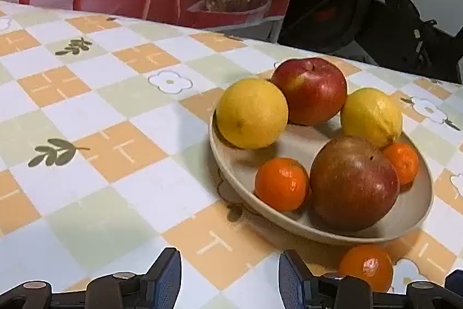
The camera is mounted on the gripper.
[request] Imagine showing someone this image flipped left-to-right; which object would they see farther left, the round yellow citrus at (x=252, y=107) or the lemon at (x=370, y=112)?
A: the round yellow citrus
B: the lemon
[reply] B
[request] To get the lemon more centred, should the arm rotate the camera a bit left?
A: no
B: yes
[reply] A
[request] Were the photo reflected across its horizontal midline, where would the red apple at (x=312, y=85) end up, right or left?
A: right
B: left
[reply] A
